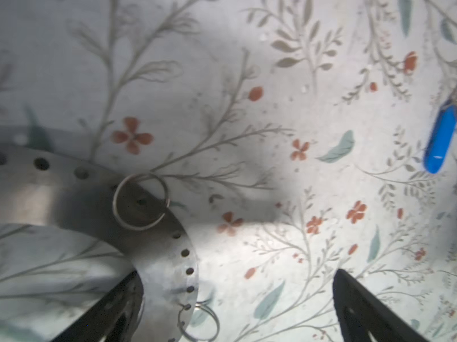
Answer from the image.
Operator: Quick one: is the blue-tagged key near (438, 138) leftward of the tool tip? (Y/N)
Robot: N
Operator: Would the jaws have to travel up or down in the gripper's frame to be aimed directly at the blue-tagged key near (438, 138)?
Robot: To aim directly at the blue-tagged key near (438, 138), the end effector must shift, in its own frame, up.
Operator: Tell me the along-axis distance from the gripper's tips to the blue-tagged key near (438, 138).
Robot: The fingertips would come level with the blue-tagged key near (438, 138) after a forward move of 7.1 cm.
